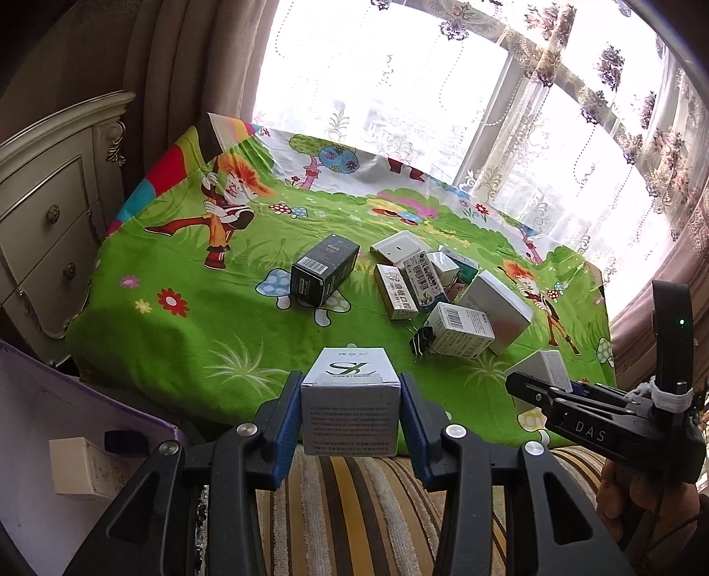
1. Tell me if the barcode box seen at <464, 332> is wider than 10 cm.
No
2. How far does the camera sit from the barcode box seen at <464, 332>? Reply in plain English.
The range from the camera to the barcode box seen at <464, 332> is 25.8 cm.
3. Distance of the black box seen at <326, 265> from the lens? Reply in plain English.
From the viewpoint of this photo, the black box seen at <326, 265> is 27.0 cm away.
